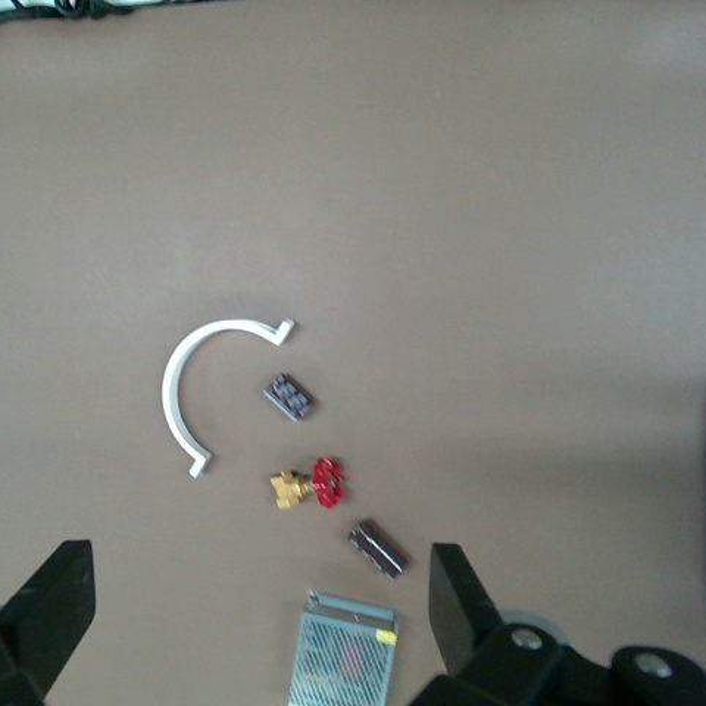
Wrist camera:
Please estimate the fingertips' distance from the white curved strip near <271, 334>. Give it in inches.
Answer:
Around 17.4 in, I'd say.
